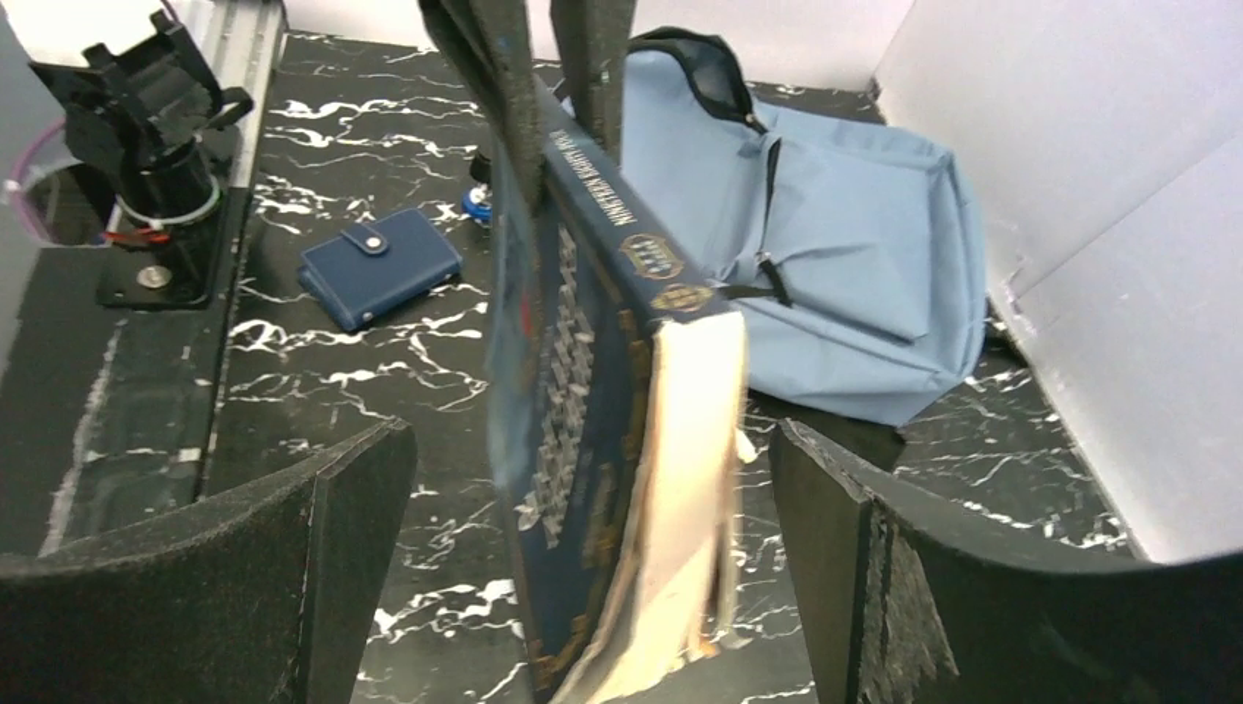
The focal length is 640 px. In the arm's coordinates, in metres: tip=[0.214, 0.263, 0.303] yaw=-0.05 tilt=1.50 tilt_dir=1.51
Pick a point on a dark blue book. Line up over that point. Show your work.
Dark blue book: at (619, 338)
Going straight down, the gripper lands at: (589, 433)
Error right in the image ~ 0.001 m
Error up in the image ~ 0.008 m
Image right, in the arm's axes = (cos(yaw), sin(yaw)) = (cos(-0.05), sin(-0.05)) = (0.999, -0.050)
Image up, in the arm's axes = (-sin(yaw), cos(yaw)) = (0.050, 0.999)
Move = error right * image right + error up * image up = 0.001 * (0.999, -0.050) + 0.008 * (0.050, 0.999) = (0.001, 0.008) m
Goal = tip + move = (0.214, 0.263) + (0.001, 0.008) = (0.215, 0.271) m
Distance to move = sqrt(0.001**2 + 0.008**2) = 0.008 m
Lined up already (within 0.02 m)? 0.008 < 0.02, so yes
